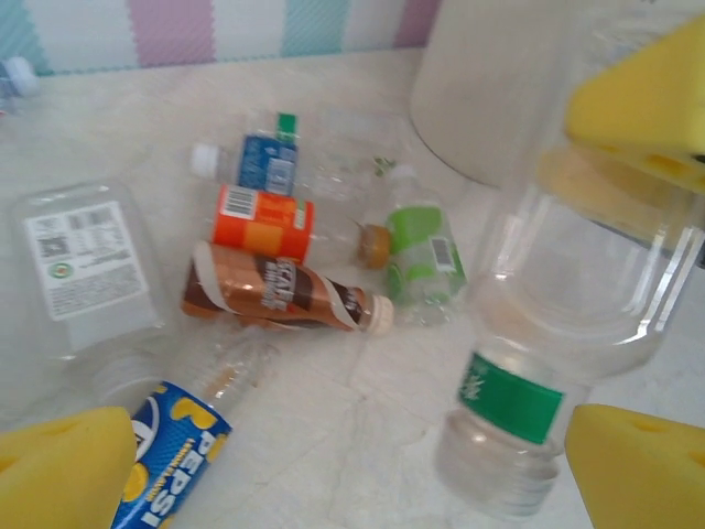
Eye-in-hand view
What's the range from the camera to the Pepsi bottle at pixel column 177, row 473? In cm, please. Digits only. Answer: 23.9
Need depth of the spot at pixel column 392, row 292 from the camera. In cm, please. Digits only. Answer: 37.6
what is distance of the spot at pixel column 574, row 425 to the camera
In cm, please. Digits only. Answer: 9.2
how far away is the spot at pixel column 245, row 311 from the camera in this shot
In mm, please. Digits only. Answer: 310
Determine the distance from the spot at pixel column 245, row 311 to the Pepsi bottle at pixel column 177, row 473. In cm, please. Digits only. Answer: 11.1
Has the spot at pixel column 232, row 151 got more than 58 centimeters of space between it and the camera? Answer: Nope.
